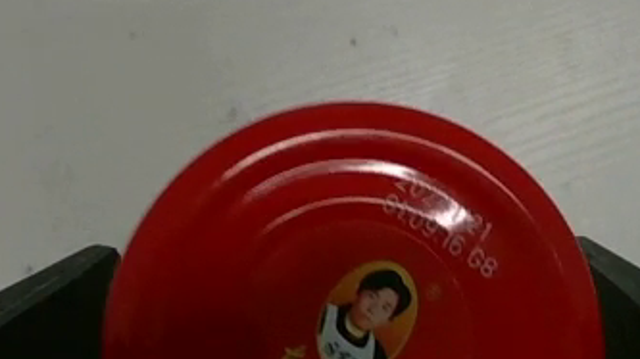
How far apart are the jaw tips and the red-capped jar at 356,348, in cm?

About 5.4 centimeters from the red-capped jar at 356,348.

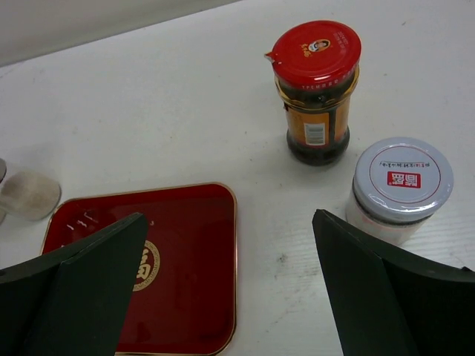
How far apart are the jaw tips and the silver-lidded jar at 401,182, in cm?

About 12.8 centimeters from the silver-lidded jar at 401,182.

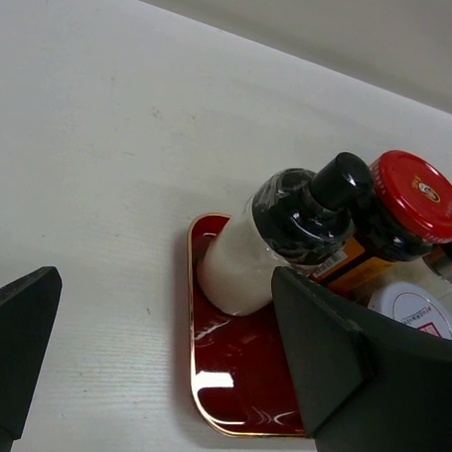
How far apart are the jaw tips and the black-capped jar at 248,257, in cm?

About 11.0 centimeters from the black-capped jar at 248,257.

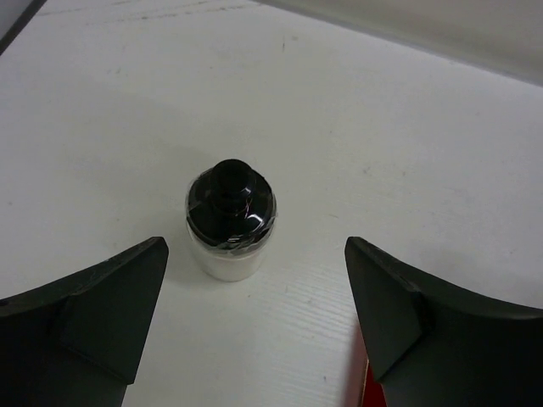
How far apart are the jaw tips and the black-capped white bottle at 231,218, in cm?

About 4.9 centimeters from the black-capped white bottle at 231,218.

